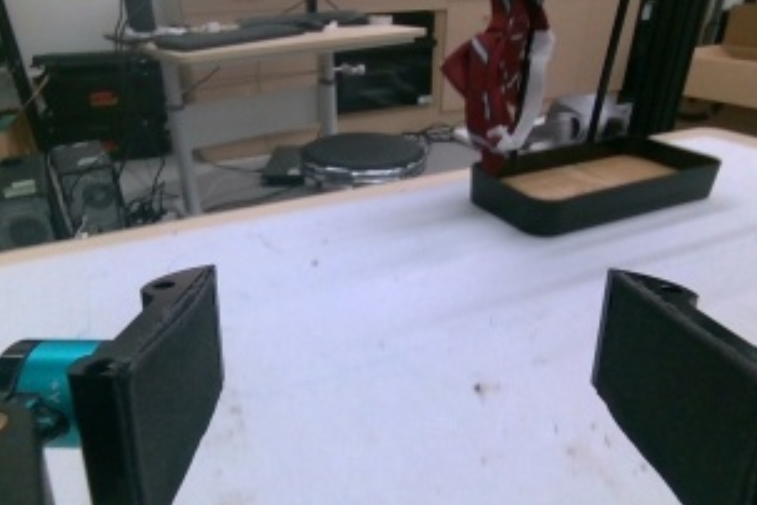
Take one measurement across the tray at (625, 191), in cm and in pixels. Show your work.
Actual span ~ 20.9 cm
Opposite edges: (477, 206), (718, 161)
Span in pixels = sqrt((718 - 477)**2 + (206 - 161)**2) = 245 px
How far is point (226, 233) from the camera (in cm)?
41.9
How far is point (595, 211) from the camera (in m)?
0.407
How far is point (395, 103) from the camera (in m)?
2.971
